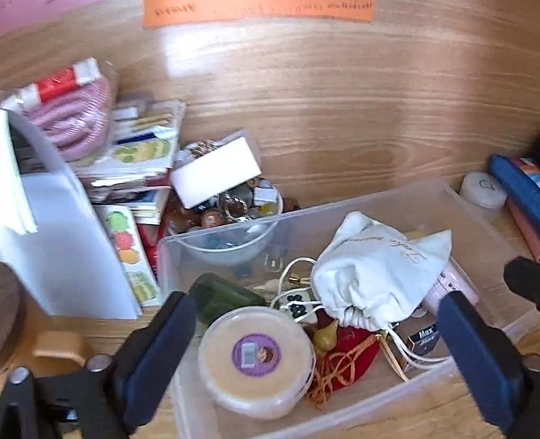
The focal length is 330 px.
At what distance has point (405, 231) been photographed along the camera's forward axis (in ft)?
0.998

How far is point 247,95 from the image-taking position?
29.0 centimetres

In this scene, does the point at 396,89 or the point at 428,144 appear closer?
the point at 396,89

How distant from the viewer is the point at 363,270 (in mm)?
202

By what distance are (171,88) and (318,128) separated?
5.94 inches

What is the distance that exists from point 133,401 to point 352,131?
1.029ft

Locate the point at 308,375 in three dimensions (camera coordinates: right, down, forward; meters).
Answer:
(0.019, 0.086, 0.165)

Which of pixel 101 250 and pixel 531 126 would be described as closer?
pixel 101 250

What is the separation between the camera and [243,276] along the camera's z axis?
0.949 feet

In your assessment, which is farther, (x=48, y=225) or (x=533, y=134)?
(x=533, y=134)

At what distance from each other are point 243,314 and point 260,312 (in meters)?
0.011

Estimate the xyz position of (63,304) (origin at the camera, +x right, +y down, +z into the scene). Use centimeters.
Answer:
(-20.0, 8.1, 25.9)

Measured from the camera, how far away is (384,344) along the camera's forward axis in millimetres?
220

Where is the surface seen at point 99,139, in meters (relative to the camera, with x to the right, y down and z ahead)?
(-0.126, -0.056, 0.210)

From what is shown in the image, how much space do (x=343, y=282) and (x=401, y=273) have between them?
4.1 centimetres

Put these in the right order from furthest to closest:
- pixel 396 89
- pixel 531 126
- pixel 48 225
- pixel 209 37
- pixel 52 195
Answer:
pixel 531 126, pixel 396 89, pixel 209 37, pixel 48 225, pixel 52 195

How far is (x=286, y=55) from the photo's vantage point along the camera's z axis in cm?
26.8

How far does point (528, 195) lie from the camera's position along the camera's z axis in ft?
0.943

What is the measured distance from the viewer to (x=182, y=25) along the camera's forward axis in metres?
0.240

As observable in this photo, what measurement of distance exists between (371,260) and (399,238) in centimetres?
3.6

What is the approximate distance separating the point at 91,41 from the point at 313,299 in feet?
0.995

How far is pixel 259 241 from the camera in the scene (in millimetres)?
266

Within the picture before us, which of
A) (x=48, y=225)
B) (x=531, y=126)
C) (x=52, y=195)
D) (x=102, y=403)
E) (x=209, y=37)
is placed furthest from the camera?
(x=531, y=126)
